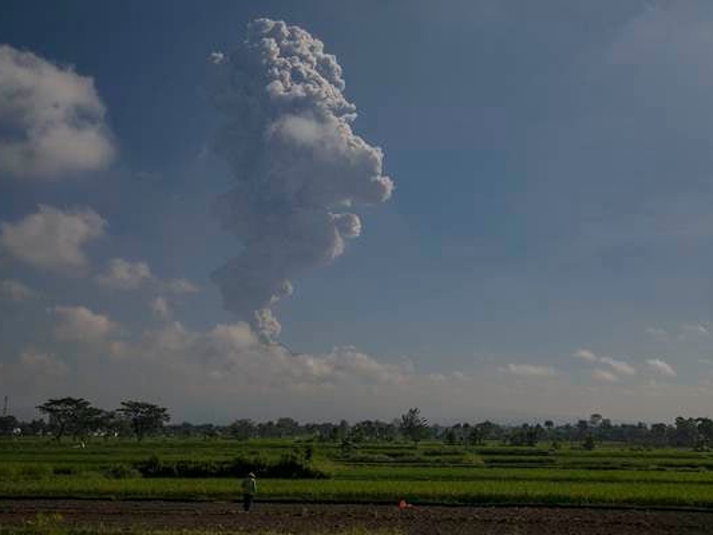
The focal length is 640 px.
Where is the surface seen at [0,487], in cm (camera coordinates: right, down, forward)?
(-2018, 1253, 3686)

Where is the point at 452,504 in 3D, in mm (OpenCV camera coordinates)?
(4869, 12015, 32224)

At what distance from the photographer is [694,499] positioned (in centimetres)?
3224

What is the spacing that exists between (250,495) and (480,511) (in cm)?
1075

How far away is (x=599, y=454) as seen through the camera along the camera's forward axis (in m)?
76.5

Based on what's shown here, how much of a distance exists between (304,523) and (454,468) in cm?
2782

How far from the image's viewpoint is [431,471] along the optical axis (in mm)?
47302

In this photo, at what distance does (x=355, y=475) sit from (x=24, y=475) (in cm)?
2271

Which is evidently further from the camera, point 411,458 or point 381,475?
point 411,458

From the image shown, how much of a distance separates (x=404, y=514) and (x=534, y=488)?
10.2 metres

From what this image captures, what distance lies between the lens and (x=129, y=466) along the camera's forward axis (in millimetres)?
48130

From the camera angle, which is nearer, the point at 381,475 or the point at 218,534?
the point at 218,534

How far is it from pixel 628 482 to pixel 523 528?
19843mm

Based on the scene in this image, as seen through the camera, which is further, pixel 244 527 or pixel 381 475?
pixel 381 475

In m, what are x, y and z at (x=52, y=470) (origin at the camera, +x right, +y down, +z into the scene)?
(-22.53, 15.10, 48.14)

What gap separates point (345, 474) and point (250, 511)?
734 inches

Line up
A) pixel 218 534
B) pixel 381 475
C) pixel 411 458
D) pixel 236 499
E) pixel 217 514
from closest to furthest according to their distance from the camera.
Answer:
pixel 218 534 < pixel 217 514 < pixel 236 499 < pixel 381 475 < pixel 411 458

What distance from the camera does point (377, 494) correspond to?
34.0 meters

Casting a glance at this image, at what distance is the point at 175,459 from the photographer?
50.2m

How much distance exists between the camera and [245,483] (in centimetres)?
2842

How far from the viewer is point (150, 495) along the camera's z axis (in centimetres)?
3436

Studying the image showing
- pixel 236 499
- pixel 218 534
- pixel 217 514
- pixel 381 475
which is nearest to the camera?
pixel 218 534

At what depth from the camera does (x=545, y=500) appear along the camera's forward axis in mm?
32731
